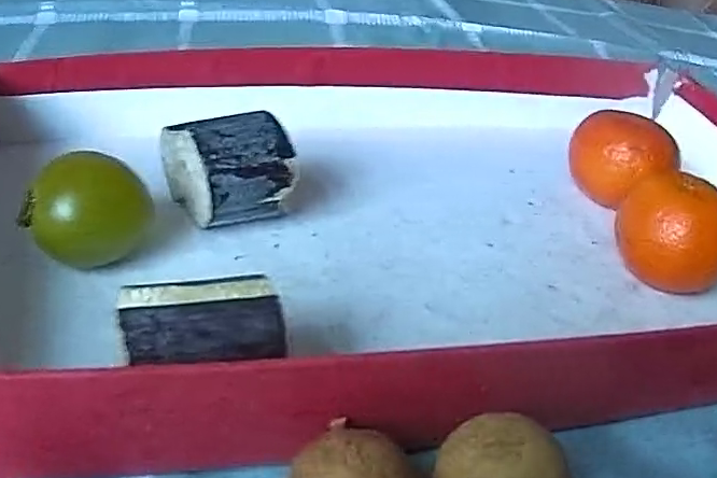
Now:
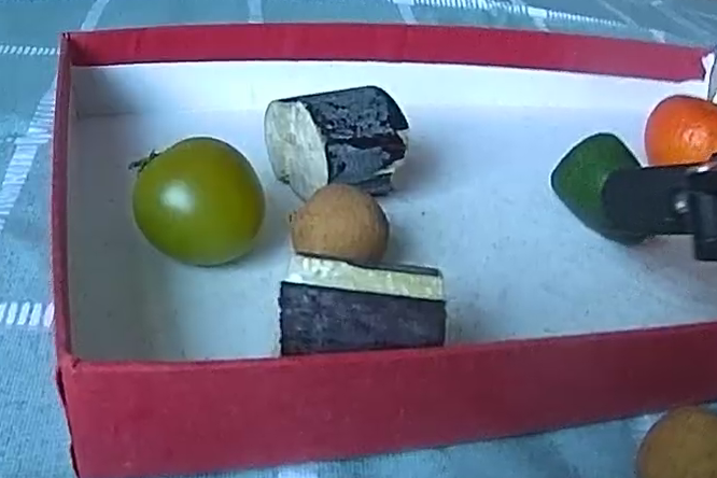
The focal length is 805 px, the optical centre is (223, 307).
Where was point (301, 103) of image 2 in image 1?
[188, 131]
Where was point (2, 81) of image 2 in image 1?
out of view
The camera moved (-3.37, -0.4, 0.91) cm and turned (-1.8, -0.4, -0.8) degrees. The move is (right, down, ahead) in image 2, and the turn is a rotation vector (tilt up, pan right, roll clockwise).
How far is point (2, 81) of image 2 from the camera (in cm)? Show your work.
Same point in image 1: out of view, so can't triangulate
Depth by eye ≈ 33.0 cm
